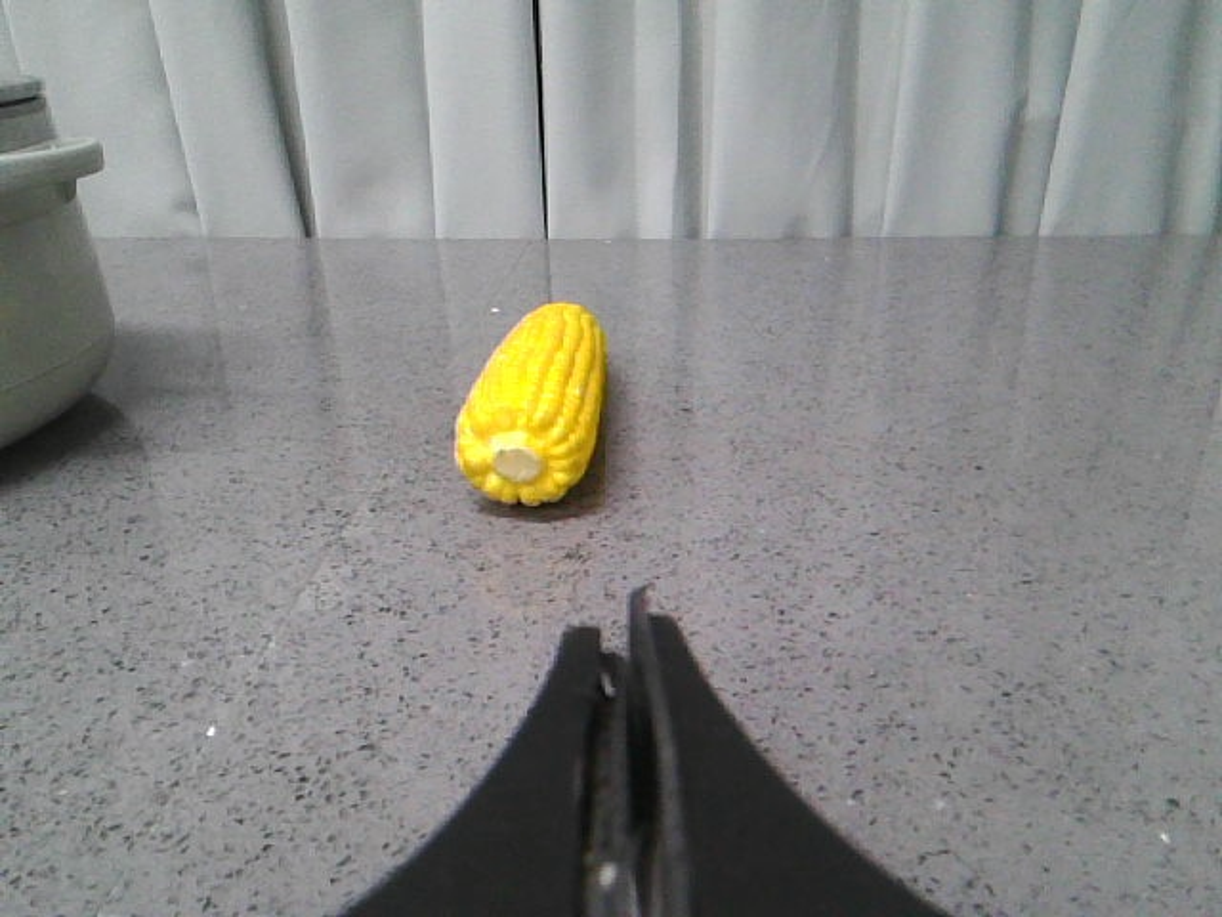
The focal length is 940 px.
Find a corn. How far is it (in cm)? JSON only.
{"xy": [531, 402], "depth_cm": 32.9}
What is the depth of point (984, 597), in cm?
29.1
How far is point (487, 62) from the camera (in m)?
0.708
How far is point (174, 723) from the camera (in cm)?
24.5
